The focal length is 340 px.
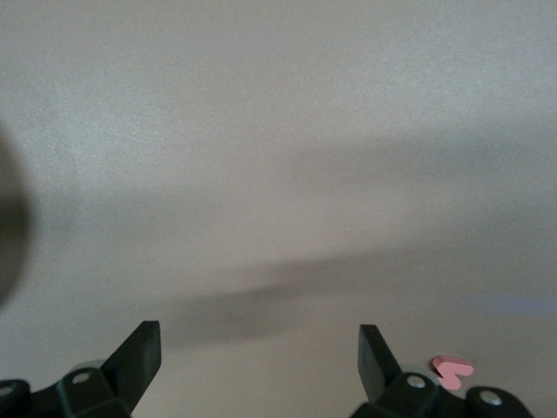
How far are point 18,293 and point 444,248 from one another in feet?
0.966

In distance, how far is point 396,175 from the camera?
0.218 m

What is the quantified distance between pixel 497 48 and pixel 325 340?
0.219 m

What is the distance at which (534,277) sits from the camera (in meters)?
0.233

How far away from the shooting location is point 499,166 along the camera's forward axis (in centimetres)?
21.8

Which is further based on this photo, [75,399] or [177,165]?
[177,165]

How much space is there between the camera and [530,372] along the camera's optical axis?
0.247 metres

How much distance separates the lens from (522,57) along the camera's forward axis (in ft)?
0.672

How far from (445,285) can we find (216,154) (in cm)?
17.9

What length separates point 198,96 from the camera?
0.208 metres

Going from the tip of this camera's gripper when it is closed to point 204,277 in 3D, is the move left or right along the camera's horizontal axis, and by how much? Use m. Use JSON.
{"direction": "left", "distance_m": 0.042}

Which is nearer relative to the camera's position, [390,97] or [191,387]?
[390,97]

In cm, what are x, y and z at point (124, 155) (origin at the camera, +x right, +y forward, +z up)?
(-10.0, 21.4, 3.7)

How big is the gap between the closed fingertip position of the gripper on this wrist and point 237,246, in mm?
76

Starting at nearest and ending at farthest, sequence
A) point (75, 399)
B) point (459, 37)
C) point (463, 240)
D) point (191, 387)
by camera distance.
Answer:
point (75, 399) → point (459, 37) → point (463, 240) → point (191, 387)

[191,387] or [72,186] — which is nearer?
[72,186]

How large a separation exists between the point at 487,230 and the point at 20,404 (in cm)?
25.4

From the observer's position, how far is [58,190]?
218mm

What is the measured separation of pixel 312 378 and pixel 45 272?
202 millimetres

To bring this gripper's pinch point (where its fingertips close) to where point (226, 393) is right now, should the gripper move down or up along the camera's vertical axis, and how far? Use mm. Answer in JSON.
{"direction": "down", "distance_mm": 71}

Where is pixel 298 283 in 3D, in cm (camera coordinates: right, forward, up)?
(1.2, 23.2, -4.9)

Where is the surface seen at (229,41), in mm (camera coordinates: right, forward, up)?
(-31, 202, 103)

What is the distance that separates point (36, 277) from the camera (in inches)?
9.03

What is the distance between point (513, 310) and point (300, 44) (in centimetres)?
23.2

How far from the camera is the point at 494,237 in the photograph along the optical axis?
227 mm

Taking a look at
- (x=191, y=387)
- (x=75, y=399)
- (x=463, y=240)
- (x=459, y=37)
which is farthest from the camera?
(x=191, y=387)

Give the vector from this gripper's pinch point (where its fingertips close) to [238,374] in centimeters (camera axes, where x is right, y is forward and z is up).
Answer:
(-2.1, 8.1, -5.6)
